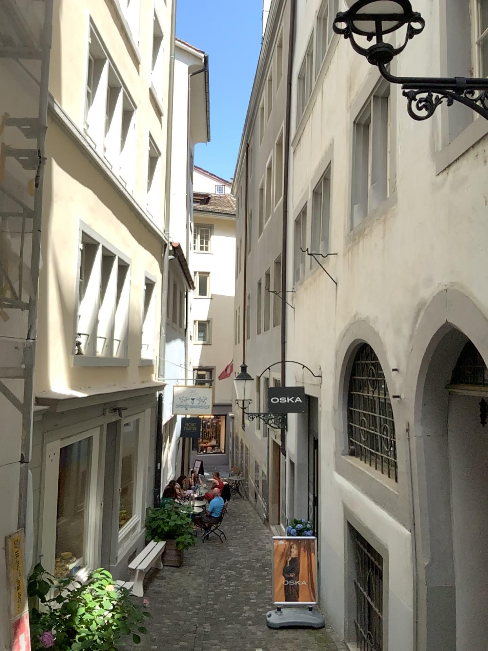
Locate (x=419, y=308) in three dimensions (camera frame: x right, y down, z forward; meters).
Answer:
(1.40, -0.13, 4.38)

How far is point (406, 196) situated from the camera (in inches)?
185

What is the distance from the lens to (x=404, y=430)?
15.4 feet

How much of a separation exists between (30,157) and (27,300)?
31.0 inches

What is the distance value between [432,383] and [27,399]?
307 centimetres

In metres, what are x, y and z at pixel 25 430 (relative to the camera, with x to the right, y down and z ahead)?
(-1.29, 0.62, 3.21)

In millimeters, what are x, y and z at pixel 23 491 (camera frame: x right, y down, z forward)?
(-1300, 978, 3189)

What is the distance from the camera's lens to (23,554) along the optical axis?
320cm

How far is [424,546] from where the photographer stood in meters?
4.52

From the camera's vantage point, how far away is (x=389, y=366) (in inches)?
195

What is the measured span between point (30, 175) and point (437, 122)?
294 centimetres

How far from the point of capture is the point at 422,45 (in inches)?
178

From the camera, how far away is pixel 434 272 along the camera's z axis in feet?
13.5

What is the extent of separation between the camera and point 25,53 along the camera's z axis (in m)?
3.12

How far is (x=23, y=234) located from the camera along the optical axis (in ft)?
9.84
